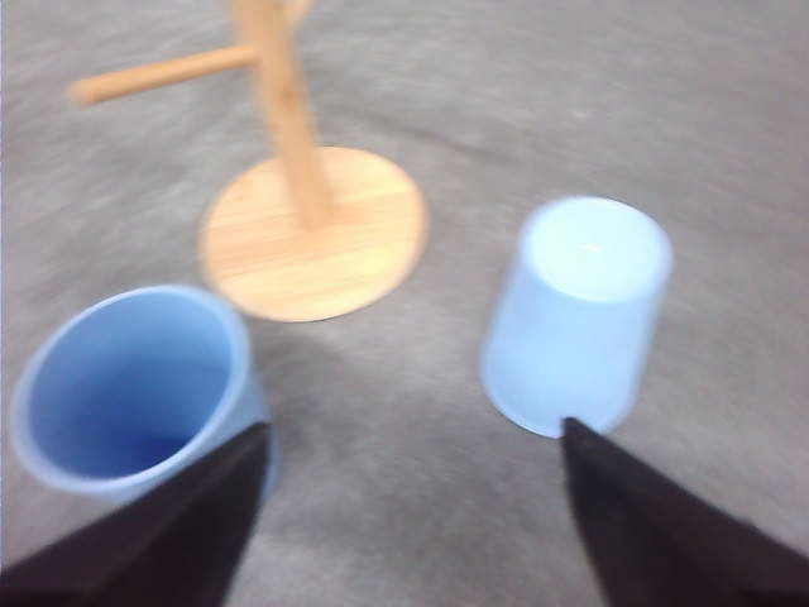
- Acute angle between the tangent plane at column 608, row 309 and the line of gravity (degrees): 9
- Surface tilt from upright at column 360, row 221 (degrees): 88
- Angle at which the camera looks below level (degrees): 55
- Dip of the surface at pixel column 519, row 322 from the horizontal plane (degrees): 82
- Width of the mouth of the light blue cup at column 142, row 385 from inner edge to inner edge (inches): 3
